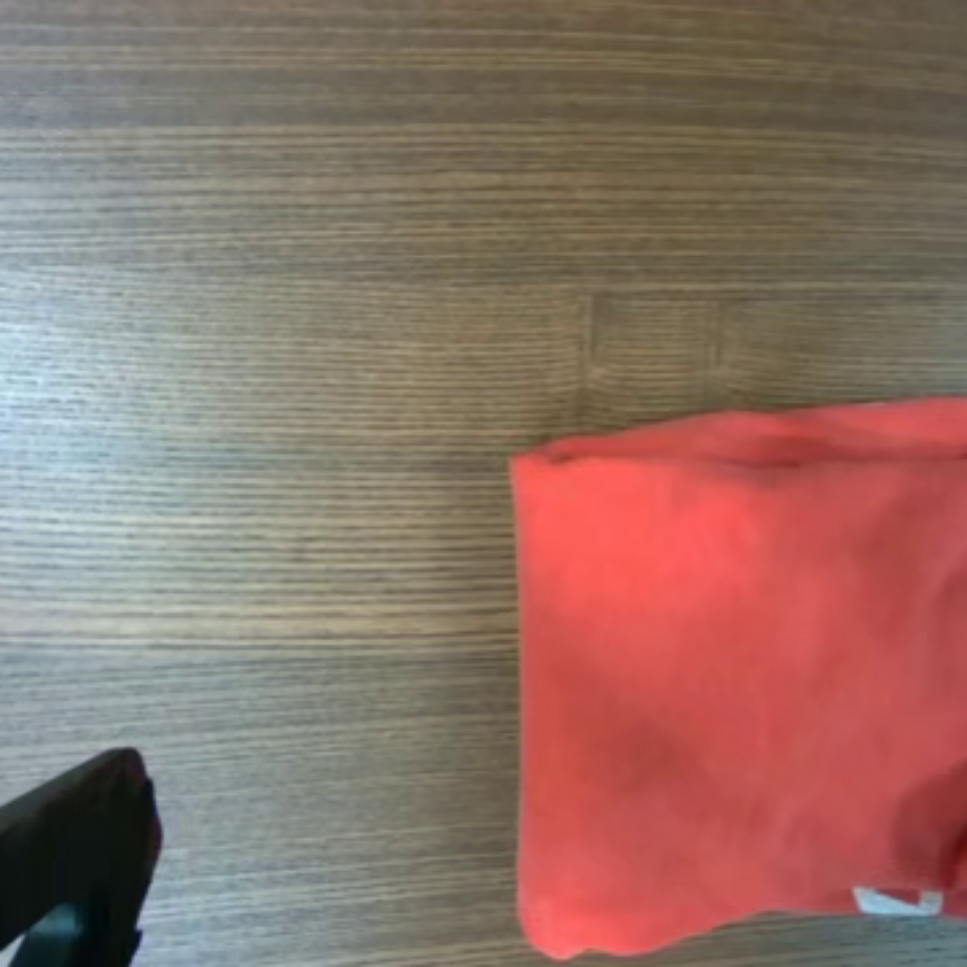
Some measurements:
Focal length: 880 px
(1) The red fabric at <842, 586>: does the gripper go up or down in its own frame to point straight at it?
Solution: down
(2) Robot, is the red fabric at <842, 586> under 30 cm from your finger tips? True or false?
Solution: true
